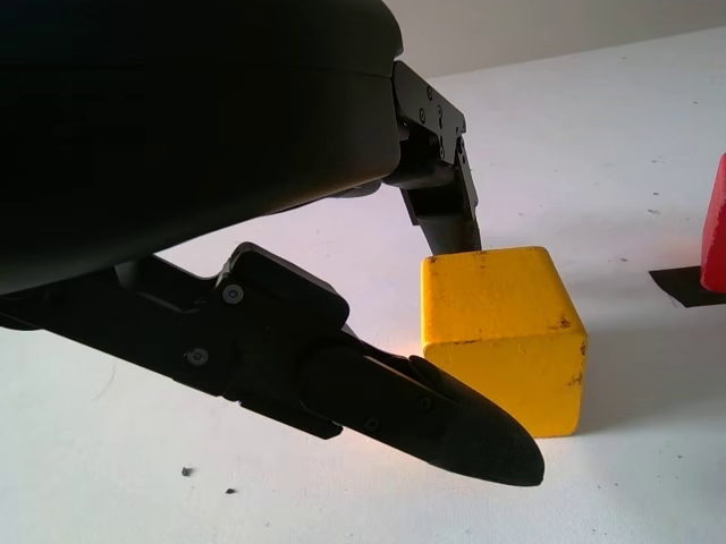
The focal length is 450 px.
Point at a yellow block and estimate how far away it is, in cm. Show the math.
Location: (503, 325)
Edge pixels: (423, 342), (585, 342)
Size in pixels = 585 - 423 = 162 px
True size ≈ 4.6 cm
Distance = focal length · true size / size in pixels = 450 · 4.6 / 162 = 12.8 cm
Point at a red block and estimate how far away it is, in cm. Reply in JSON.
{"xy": [715, 229], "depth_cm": 17.2}
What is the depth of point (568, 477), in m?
0.14
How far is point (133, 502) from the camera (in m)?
0.16
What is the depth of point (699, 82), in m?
0.38
